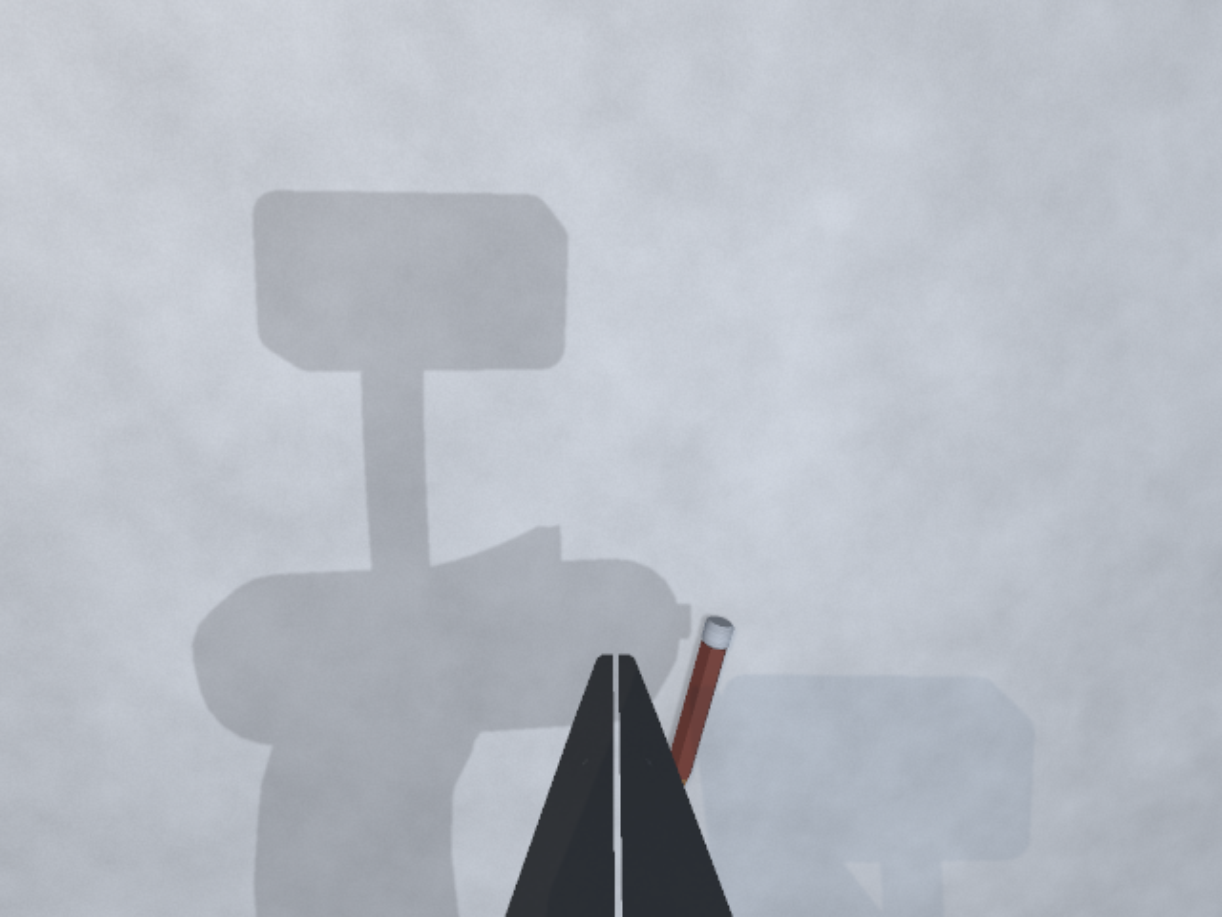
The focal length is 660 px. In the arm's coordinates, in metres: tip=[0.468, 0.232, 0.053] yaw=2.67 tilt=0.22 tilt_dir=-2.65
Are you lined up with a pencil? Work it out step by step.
Pencil: pixel (701, 692)
Spot straight below the gripper: (578, 508)
Error right in the picture ≈ 0.043 m
Error up in the picture ≈ -0.070 m
Picture right, in the arm's axes = (cos(yaw), sin(yaw)) = (cos(2.67), sin(2.67)) = (-0.891, 0.454)
Picture up, in the arm's axes = (-sin(yaw), cos(yaw)) = (-0.454, -0.891)
Move = error right × picture right + error up × picture up = 0.043 × (-0.891, 0.454) + (-0.070) × (-0.454, -0.891) = (-0.007, 0.082) m
Target = tip + move = (0.468, 0.232) + (-0.007, 0.082) = (0.461, 0.314) m
Distance to move = √((-0.007)² + 0.082²) = 0.082 m
Lined up (within 0.02 m)? 0.082 ≥ 0.02, so no
